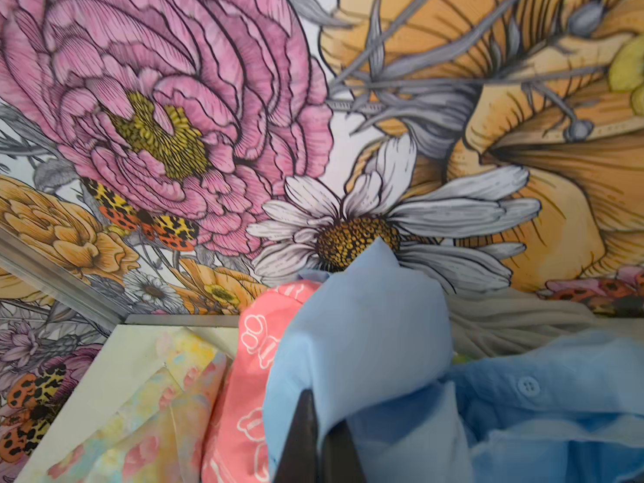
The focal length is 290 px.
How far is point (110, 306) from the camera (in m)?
0.665
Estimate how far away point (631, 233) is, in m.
0.238
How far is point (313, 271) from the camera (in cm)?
38.8
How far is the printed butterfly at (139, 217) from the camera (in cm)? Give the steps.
Physical size ≈ 14.0 cm
Endpoints: (95, 199), (194, 240)
Size in the image = √((194 − 95)² + (240 − 199)²) = 107 px
Distance = focal length × physical size ÷ size in the image = 290 × 14.0 ÷ 107 = 37.9 cm
